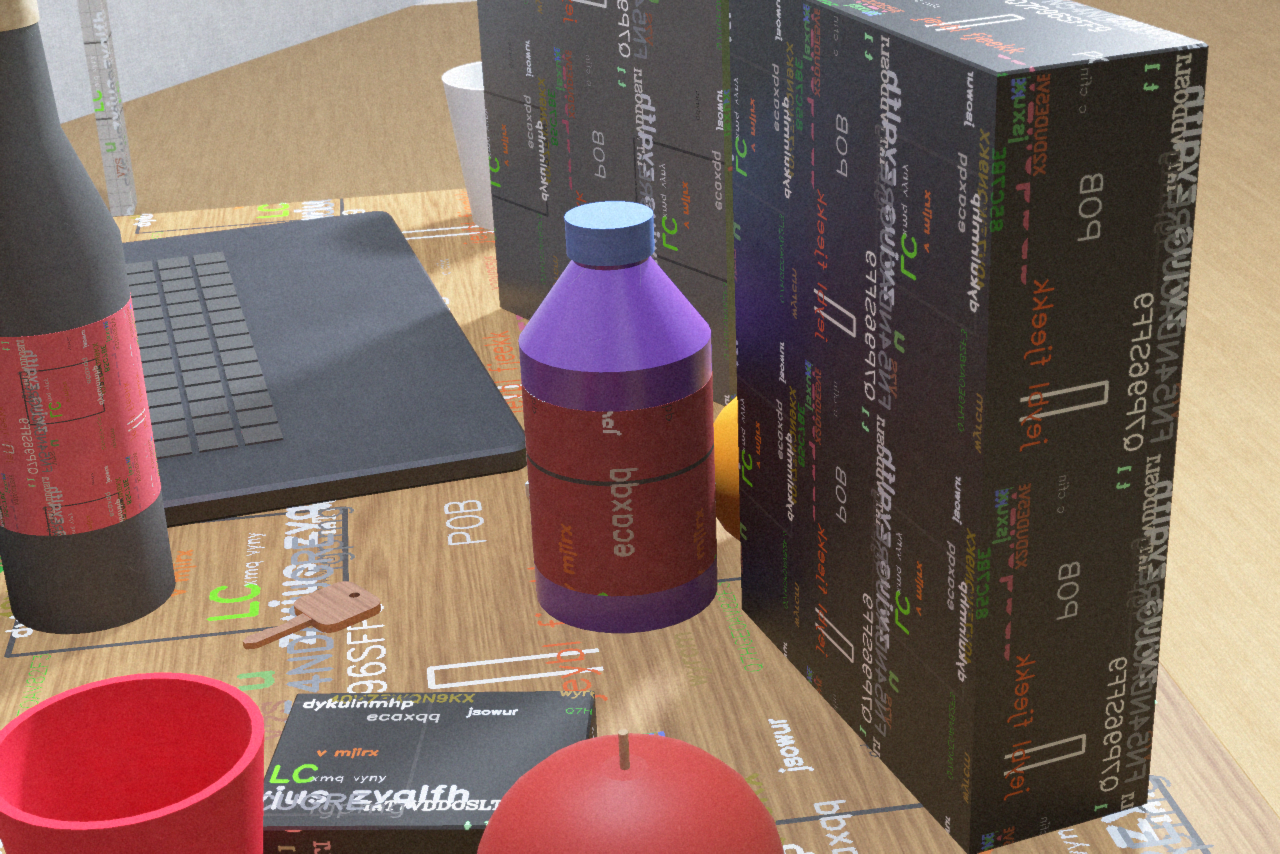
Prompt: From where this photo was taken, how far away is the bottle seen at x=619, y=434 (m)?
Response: Approx. 0.644 metres

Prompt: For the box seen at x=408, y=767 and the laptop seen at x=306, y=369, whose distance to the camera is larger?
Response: The laptop

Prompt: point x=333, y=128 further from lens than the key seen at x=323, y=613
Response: Yep

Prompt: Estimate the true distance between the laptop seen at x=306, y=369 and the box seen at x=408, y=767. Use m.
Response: Approx. 0.362 metres

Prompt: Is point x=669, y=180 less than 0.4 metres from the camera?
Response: Nope

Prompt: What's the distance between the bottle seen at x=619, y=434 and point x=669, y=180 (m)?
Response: Approx. 0.224 metres

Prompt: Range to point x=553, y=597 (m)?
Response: Approx. 0.684 metres

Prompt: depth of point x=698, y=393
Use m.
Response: Approx. 0.655 metres

